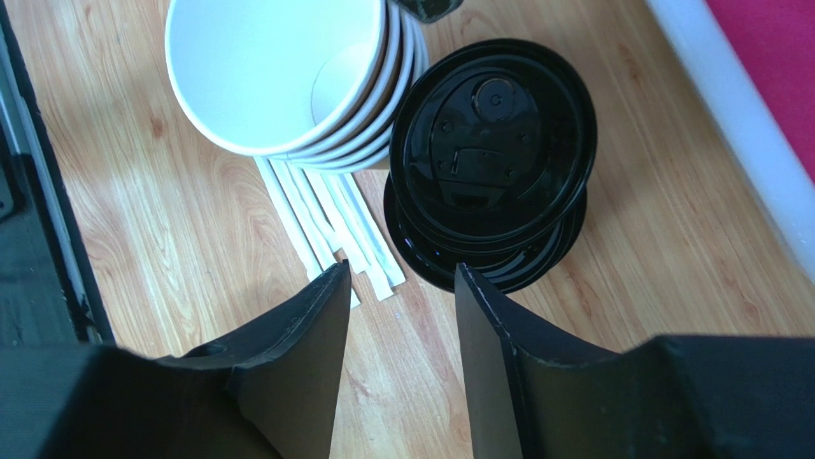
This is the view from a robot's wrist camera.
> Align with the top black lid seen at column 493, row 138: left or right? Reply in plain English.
Right, no doubt.
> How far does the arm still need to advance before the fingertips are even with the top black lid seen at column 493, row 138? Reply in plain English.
6.9 cm in the pointing direction.
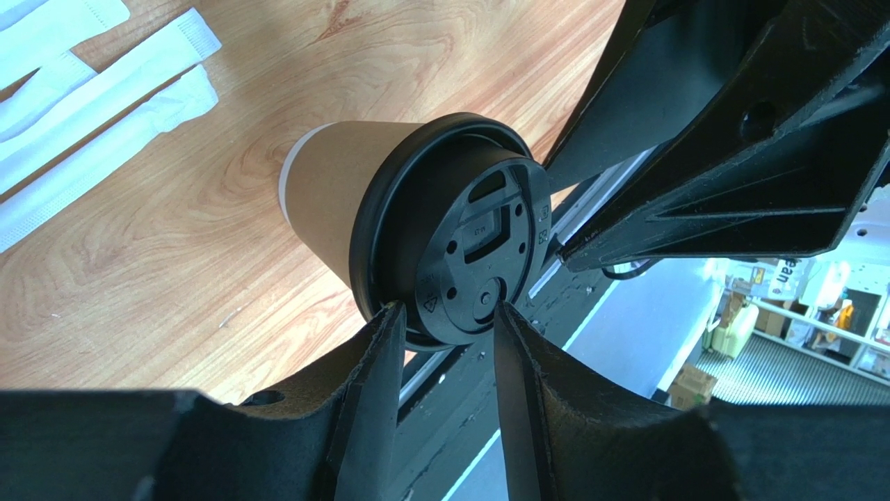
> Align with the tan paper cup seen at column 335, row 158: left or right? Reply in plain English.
Left, no doubt.
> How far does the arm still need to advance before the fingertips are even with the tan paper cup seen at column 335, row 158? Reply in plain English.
5.5 cm in the pointing direction.
